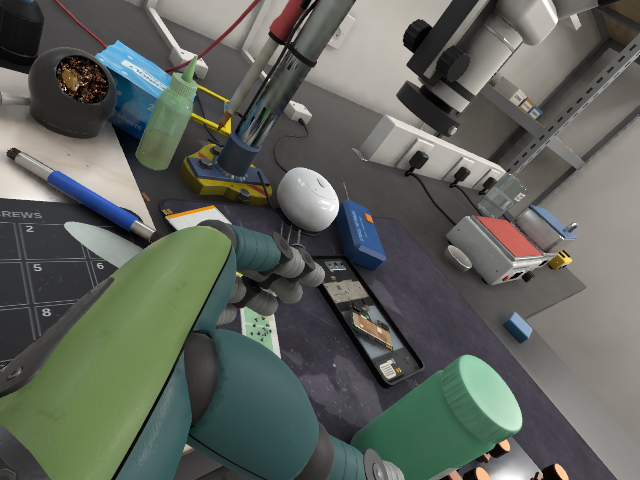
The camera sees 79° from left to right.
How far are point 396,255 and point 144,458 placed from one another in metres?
0.55

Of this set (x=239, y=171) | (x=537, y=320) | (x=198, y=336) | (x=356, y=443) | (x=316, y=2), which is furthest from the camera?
(x=537, y=320)

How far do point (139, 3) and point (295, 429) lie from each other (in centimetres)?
88.4

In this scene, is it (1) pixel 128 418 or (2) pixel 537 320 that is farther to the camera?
(2) pixel 537 320

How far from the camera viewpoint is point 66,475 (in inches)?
2.41

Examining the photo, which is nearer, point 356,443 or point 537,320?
point 356,443

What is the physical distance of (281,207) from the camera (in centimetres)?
48.2

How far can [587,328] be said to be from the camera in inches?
73.72

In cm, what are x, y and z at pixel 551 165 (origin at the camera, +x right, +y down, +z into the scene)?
(117.7, -37.9, 198.0)

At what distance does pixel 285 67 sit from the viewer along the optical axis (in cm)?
38.4

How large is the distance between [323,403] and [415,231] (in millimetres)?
471

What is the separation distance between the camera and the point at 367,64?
3.810ft

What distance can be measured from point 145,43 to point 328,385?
617mm

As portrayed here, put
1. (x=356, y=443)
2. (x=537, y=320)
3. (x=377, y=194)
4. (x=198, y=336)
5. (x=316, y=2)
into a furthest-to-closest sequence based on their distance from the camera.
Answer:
1. (x=537, y=320)
2. (x=377, y=194)
3. (x=316, y=2)
4. (x=356, y=443)
5. (x=198, y=336)

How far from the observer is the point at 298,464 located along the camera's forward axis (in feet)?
0.34

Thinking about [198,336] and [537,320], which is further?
[537,320]

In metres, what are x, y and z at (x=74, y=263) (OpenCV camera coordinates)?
(-0.170, 0.016, 0.270)

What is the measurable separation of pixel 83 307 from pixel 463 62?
0.42 m

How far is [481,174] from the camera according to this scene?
1.27 metres

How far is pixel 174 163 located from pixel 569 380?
2.246 feet

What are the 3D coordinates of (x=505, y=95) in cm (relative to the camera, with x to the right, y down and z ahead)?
(71.7, -55.9, 150.5)

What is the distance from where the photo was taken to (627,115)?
177.7 cm

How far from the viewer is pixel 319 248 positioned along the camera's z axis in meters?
0.48
